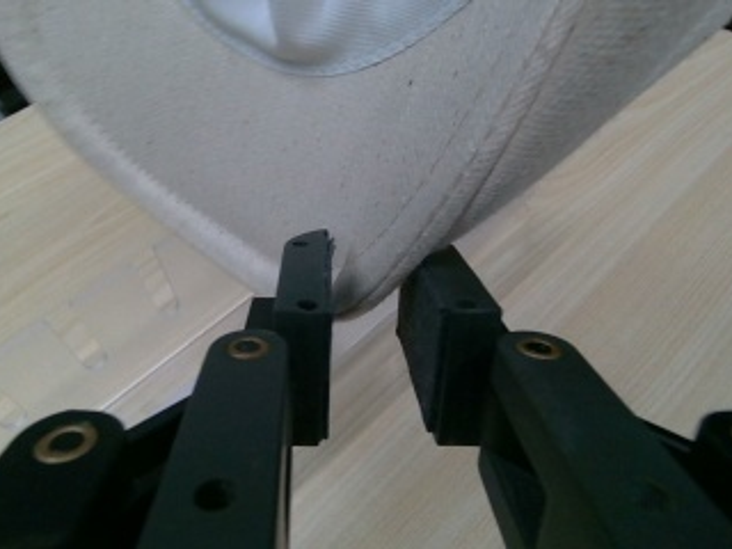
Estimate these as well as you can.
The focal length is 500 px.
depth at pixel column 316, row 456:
0.22 metres
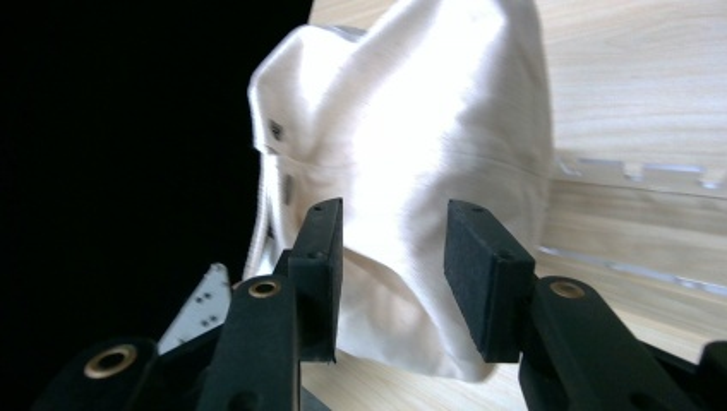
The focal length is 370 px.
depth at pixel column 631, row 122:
0.29 metres
